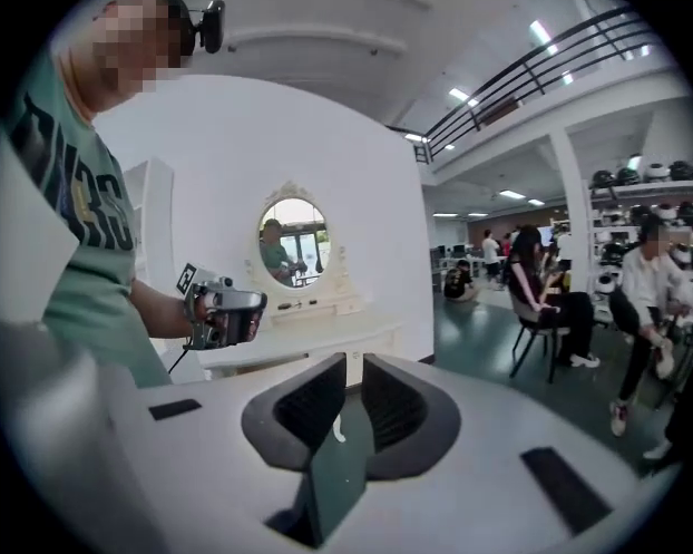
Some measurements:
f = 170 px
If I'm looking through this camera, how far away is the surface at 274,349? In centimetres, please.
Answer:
67.4 cm
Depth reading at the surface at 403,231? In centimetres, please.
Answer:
122.1 cm
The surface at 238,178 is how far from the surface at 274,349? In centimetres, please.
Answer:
102.8 cm
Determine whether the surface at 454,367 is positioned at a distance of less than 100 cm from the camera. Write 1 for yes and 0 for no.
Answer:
0
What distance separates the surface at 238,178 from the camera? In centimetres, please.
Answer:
88.2 cm
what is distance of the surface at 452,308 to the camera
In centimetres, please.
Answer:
273.0 cm
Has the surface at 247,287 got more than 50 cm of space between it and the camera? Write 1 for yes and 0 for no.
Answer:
1
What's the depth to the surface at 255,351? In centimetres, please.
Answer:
65.6 cm
